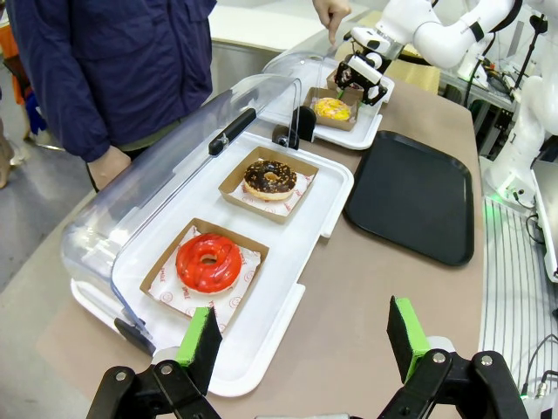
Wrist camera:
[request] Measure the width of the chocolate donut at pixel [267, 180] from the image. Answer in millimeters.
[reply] 93 millimeters
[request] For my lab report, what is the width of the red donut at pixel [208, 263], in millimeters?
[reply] 90 millimeters
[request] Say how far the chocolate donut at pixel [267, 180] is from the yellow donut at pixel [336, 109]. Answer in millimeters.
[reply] 308 millimeters
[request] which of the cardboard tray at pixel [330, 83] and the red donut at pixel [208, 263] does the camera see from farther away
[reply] The cardboard tray
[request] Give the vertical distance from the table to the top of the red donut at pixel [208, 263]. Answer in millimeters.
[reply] 46 millimeters
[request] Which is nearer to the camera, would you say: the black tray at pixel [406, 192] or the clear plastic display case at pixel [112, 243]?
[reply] The clear plastic display case
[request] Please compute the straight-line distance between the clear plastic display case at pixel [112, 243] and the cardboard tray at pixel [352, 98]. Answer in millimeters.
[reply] 690 millimeters
